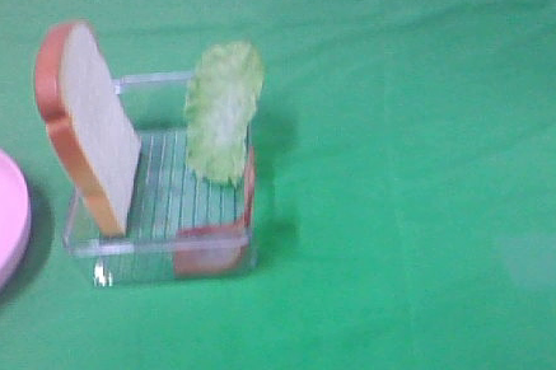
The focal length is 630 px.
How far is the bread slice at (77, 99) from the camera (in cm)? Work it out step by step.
Physical size ≈ 14.0 cm
Edge pixels: (48, 31), (126, 213)
Size in pixels = √((126 - 48)² + (213 - 31)²) = 198 px
Distance from the camera = focal length × physical size / size in pixels = 630 × 14.0 / 198 = 44.5 cm
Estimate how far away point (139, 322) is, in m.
0.447
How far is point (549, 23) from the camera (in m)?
0.642
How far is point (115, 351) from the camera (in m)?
0.433
